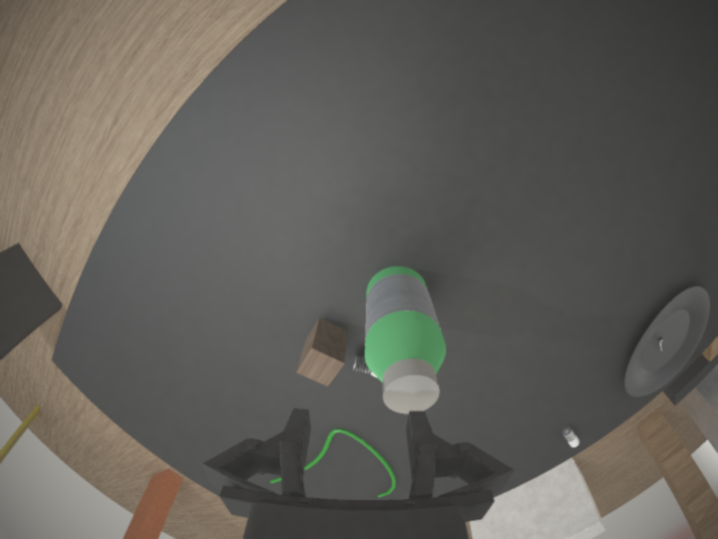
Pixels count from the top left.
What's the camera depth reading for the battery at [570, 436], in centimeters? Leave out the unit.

33.0

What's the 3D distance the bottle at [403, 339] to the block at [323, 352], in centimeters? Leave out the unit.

8.5

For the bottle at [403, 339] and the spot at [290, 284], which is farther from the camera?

spot at [290, 284]

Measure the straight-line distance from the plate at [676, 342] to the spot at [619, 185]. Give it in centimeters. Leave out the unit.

28.0

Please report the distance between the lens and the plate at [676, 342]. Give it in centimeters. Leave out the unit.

28.0

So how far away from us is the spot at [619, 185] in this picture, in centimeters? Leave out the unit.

21.3

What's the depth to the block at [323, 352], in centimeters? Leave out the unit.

23.7

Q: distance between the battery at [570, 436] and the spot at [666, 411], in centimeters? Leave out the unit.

231.1

